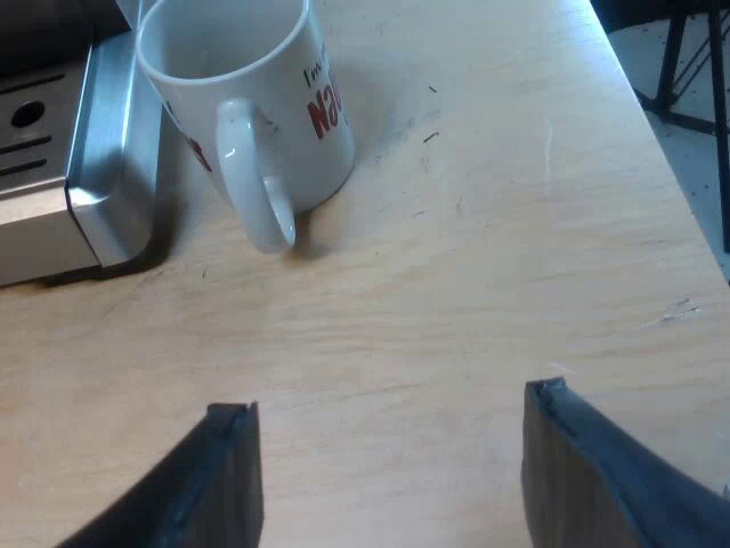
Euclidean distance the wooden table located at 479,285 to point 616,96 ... 13.8cm.
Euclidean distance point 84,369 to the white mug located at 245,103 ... 15.3cm.
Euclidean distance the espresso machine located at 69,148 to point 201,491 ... 29.9cm.
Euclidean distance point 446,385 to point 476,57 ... 21.0cm.
